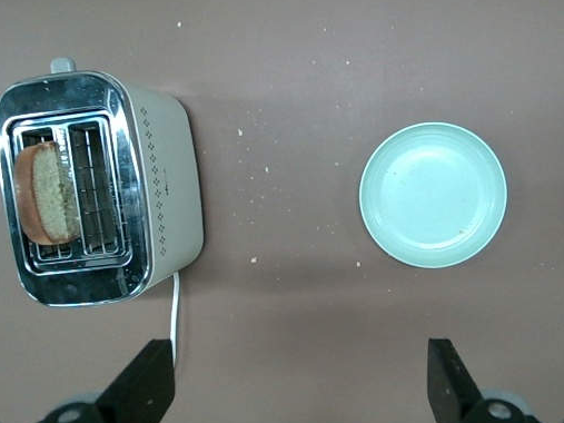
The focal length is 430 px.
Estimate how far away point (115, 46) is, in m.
0.619
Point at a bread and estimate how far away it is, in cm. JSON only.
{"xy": [42, 183], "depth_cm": 42.0}
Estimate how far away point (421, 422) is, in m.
0.627
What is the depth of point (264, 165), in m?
0.617
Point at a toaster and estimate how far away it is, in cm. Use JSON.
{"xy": [121, 136], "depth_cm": 44.2}
